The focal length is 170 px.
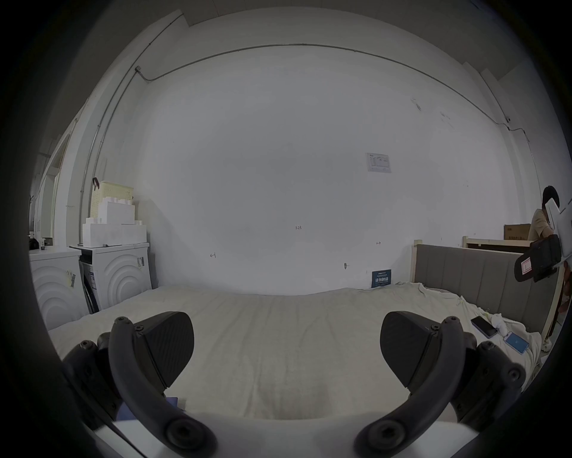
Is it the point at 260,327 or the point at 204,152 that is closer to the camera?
the point at 260,327

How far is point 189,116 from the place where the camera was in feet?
3.993

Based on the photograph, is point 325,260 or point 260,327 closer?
point 260,327

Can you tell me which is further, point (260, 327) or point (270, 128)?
point (270, 128)

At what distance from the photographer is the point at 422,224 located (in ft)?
3.770

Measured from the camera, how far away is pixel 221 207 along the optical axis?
47.31 inches

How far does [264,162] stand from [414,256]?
1.388 meters

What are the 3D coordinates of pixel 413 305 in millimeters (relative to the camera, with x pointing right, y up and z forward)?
(690, -413, 687)

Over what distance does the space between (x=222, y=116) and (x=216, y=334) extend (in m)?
1.591

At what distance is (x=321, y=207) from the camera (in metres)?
1.182

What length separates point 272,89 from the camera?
46.95 inches

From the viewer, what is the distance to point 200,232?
1.205m

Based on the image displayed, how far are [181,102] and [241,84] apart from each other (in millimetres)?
679

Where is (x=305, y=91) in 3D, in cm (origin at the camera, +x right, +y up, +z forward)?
(16.8, 125.0, 118.6)

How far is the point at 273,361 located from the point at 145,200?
1.681 meters

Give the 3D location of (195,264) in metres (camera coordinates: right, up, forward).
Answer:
(-0.726, -0.276, 1.202)

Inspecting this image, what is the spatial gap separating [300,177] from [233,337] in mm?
1068

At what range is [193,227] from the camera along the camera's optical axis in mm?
1208

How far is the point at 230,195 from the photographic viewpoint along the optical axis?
1200 millimetres

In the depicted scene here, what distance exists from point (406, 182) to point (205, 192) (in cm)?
164.7

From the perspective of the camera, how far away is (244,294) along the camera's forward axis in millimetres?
1180
